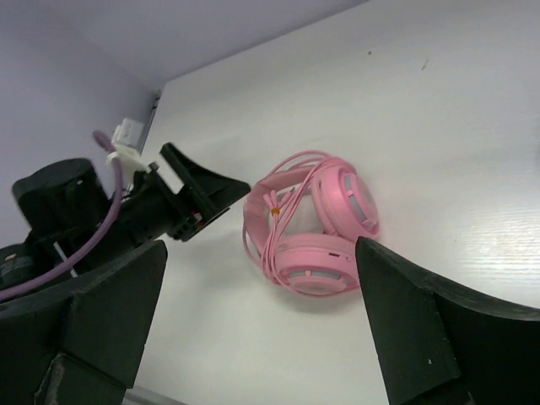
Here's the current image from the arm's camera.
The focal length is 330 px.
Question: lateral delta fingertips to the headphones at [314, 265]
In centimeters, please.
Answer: About 4.9 cm to the right, I think.

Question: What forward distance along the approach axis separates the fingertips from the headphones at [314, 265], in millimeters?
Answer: 90 mm along the approach axis.

